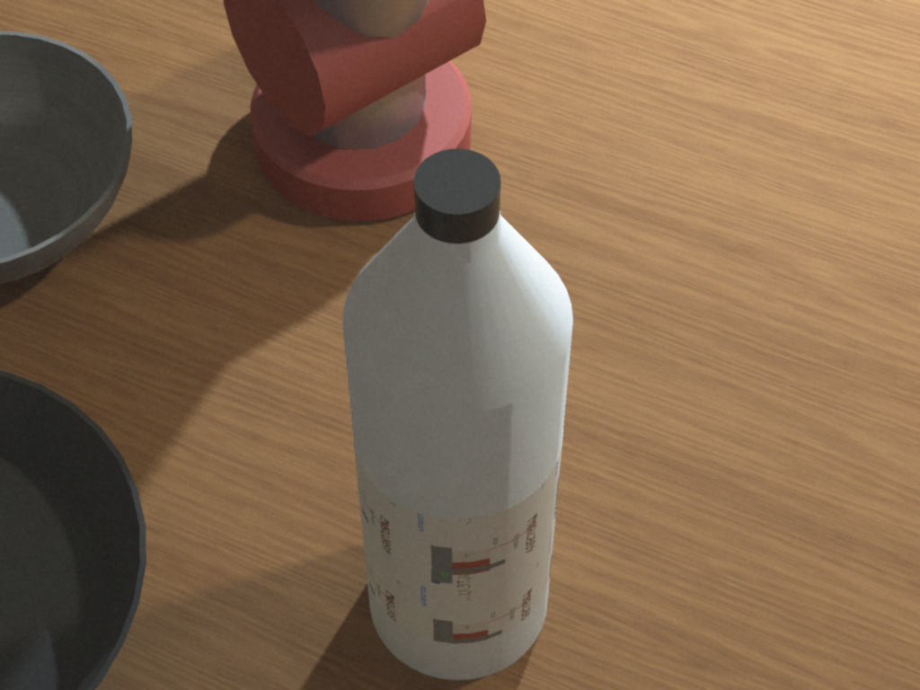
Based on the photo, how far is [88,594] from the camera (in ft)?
2.711

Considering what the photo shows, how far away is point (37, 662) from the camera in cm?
80.5

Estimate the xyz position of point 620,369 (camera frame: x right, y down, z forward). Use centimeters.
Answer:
(8.7, 1.3, 91.0)

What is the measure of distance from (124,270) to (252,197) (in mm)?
88

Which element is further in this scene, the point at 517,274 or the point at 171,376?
the point at 171,376

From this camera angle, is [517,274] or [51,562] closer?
[517,274]

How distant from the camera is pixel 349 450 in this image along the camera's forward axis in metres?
0.880

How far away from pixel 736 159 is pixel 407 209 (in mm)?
200

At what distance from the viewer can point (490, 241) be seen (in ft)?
1.928

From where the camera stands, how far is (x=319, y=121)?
897 mm

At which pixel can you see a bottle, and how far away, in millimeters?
(457, 424), 621 millimeters

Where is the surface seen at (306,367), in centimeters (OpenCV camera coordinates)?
(-8.3, 1.2, 91.1)

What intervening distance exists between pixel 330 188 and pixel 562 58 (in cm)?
19.4

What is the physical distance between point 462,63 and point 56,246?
0.958 feet

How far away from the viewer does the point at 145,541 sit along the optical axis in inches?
31.38

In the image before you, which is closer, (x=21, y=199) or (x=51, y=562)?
(x=51, y=562)

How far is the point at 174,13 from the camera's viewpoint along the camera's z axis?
1072 millimetres

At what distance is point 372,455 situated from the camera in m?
0.669
